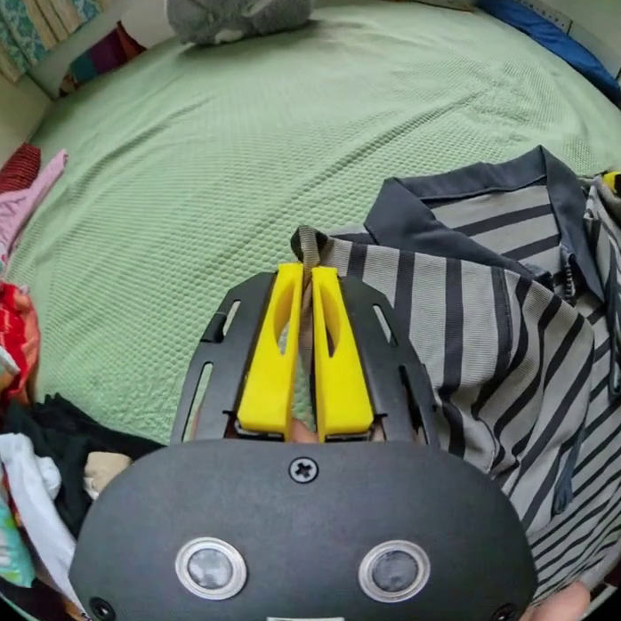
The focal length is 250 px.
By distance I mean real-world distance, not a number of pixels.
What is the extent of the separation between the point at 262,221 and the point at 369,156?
13.2cm

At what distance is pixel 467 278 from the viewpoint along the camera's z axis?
0.156 metres

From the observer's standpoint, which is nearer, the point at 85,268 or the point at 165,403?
the point at 165,403

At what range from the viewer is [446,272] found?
0.160 metres

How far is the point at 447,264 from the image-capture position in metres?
0.161

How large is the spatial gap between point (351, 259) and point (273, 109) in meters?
0.255

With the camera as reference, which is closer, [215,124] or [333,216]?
[333,216]

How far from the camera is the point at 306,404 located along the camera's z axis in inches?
7.14

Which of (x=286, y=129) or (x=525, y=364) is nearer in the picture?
(x=525, y=364)

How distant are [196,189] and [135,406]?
233mm

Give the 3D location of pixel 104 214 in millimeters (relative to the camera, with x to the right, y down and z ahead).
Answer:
(-290, -125, 259)

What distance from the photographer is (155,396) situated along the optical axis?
0.626ft

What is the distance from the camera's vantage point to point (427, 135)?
22.6cm

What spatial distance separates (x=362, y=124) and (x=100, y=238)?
367 millimetres

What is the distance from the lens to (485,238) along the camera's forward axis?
187mm

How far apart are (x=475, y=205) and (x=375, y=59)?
362mm

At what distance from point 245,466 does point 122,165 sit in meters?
0.441

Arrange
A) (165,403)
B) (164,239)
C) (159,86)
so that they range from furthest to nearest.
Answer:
1. (159,86)
2. (164,239)
3. (165,403)

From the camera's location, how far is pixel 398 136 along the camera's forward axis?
0.228 metres

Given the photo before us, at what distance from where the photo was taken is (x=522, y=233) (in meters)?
0.183

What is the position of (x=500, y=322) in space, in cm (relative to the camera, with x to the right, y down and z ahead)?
(12.8, 1.2, 14.1)

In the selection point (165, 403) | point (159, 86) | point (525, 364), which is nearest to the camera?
point (525, 364)

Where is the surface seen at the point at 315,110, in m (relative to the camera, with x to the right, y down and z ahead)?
(0.007, -0.252, 0.253)
